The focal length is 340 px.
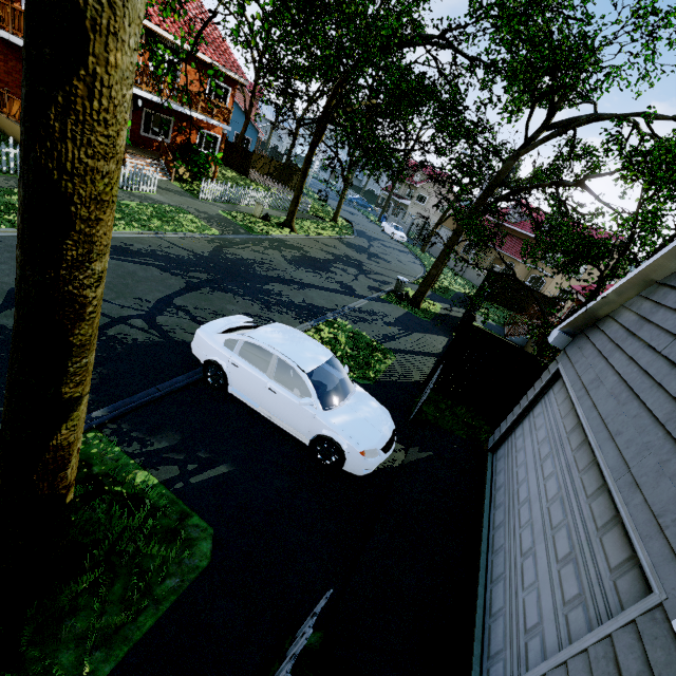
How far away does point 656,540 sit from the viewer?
2.67m

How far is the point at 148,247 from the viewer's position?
1142 cm

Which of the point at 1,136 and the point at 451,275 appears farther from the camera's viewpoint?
the point at 451,275

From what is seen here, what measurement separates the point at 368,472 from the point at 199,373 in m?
4.07

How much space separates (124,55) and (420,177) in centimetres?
5791

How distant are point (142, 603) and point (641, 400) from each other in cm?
601

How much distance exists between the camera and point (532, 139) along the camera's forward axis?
1442 cm

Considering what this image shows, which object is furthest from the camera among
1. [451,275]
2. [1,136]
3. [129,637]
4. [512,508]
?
[451,275]

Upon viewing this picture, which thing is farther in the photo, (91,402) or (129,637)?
(91,402)

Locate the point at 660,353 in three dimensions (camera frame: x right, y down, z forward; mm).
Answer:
(3871, 184, 4055)

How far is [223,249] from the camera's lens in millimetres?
14070

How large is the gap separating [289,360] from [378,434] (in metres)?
2.13

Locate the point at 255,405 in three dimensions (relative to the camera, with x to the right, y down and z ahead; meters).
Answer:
(-1.61, 1.30, 6.57)

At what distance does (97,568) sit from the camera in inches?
149

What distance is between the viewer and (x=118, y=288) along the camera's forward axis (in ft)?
28.5

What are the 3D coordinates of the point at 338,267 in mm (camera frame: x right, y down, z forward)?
(29, -3909, 18812)

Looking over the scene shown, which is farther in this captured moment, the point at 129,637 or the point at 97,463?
the point at 97,463

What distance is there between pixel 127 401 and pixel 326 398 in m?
3.52

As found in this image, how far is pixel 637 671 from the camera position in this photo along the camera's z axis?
2252mm

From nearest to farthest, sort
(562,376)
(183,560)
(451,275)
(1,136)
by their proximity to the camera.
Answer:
(183,560) < (562,376) < (1,136) < (451,275)

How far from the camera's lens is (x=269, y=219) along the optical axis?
20.8 meters

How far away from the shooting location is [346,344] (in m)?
11.0

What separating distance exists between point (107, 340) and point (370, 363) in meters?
6.78
